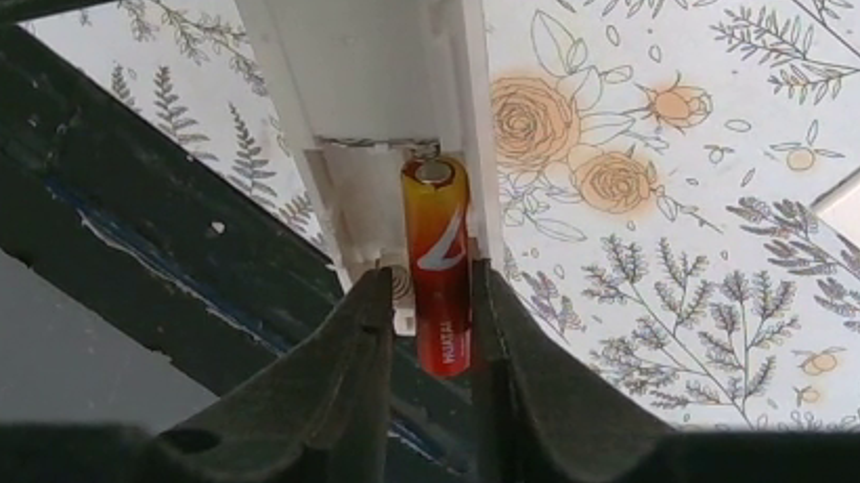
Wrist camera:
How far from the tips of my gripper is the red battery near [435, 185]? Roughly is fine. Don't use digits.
three centimetres
